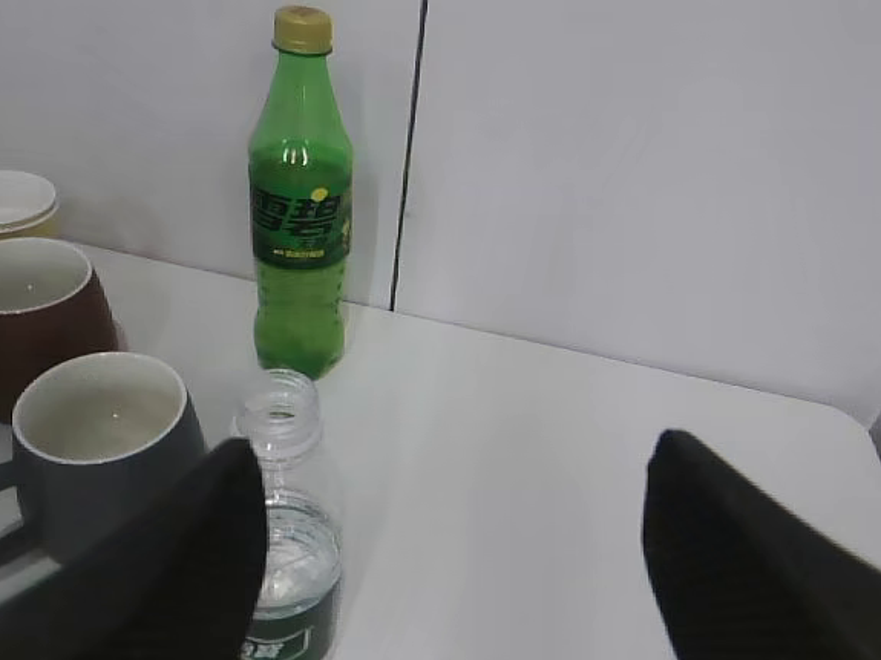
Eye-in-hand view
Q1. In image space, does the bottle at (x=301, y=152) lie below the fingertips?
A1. No.

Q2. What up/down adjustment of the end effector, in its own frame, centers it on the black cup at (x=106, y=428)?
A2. 135 mm down.

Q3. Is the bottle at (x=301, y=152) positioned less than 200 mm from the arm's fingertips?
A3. No.

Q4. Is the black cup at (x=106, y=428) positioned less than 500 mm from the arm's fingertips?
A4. Yes.

